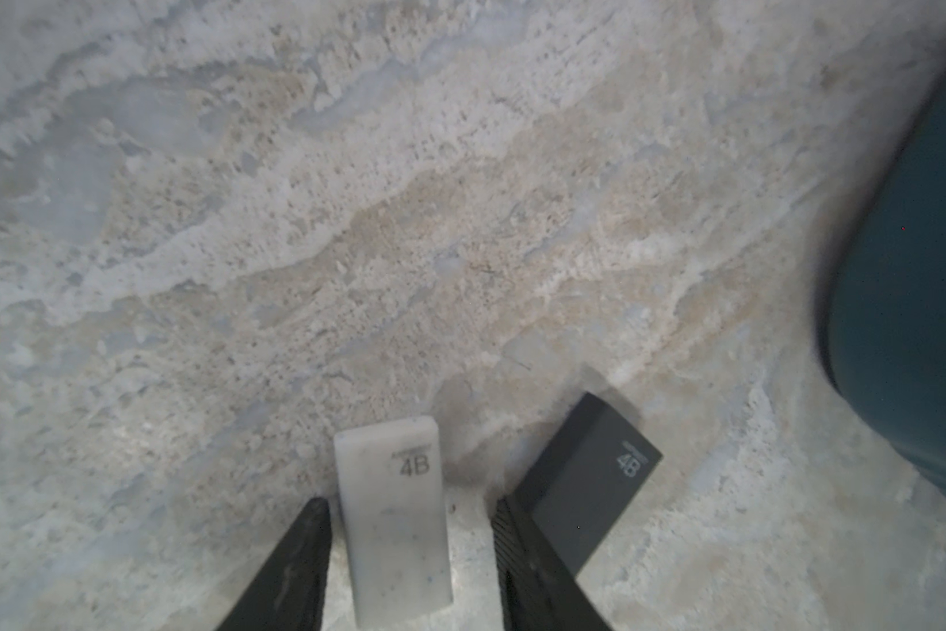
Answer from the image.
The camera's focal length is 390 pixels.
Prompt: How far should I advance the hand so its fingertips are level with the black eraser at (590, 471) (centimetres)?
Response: 0.7

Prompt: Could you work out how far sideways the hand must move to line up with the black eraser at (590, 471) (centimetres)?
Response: 4.5 to the right

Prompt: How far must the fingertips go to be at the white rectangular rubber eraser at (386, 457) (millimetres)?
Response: 17

